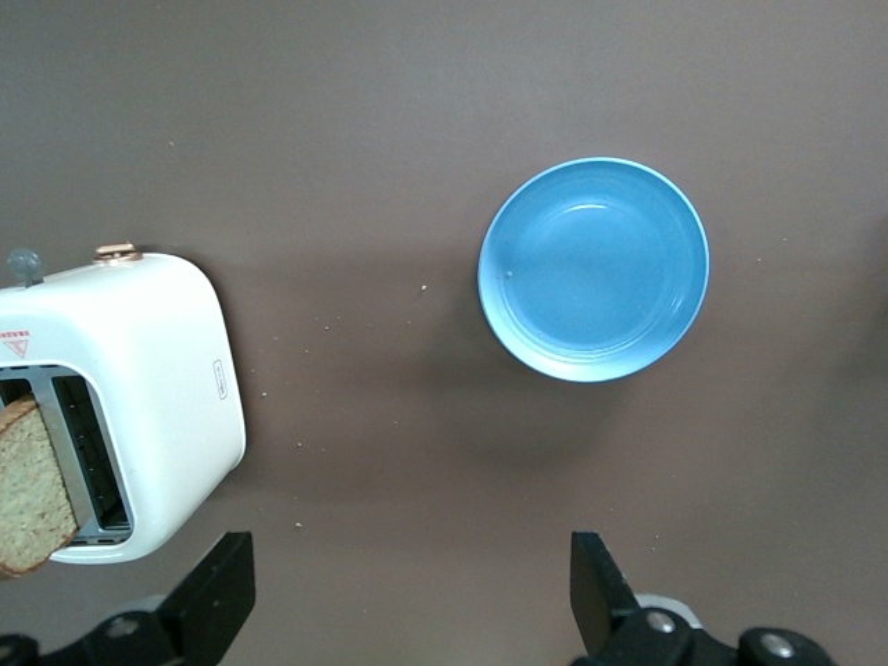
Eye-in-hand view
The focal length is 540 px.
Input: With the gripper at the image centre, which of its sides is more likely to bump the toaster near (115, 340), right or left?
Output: Left.
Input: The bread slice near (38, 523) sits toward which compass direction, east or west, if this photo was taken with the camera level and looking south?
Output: East.
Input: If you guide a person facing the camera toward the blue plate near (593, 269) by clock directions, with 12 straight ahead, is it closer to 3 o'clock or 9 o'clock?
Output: 9 o'clock.
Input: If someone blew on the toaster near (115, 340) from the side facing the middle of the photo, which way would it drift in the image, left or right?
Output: Left.
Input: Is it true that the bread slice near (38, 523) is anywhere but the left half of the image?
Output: No.
